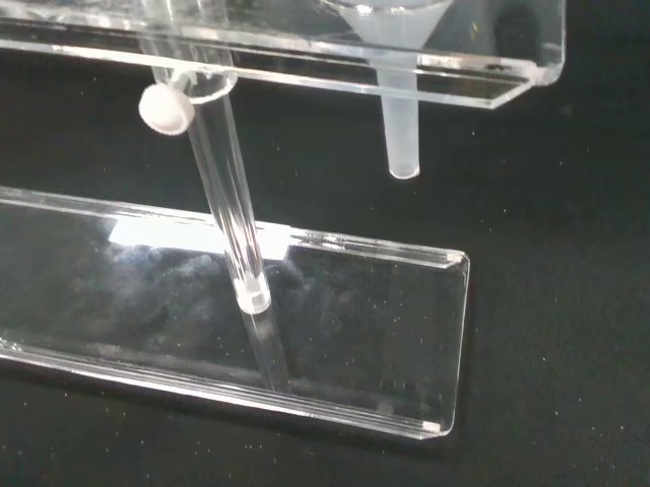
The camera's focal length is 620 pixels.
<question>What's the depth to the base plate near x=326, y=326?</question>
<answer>From the lens, the base plate near x=326, y=326 is about 290 mm away.</answer>
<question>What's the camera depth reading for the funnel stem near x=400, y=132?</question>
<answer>Relative to the camera, the funnel stem near x=400, y=132 sits at a depth of 187 mm.</answer>
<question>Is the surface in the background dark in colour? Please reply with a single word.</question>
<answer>Yes</answer>
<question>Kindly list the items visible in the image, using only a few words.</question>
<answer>Clear rack, transparent tube, funnel, white knob</answer>
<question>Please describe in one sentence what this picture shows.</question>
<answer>The picture shows a clear plastic rack on a black surface, holding a transparent tube and a translucent white funnel.</answer>
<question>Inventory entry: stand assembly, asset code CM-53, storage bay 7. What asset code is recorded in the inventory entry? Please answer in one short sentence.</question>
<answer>The recorded asset code is CM-53.</answer>
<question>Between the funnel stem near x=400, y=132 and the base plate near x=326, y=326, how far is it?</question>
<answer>Going straight from the base plate near x=326, y=326 to the funnel stem near x=400, y=132 covers 128 mm.</answer>
